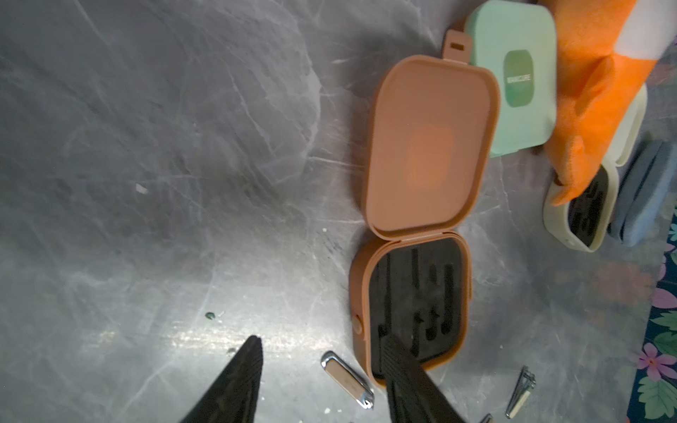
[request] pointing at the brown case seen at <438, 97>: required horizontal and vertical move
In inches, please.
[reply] right by 2.8 and up by 3.2
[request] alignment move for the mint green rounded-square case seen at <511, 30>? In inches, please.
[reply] right by 5.6 and up by 4.9
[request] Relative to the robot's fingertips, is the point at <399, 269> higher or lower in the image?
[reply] higher
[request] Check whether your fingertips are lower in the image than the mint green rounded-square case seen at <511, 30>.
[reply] yes
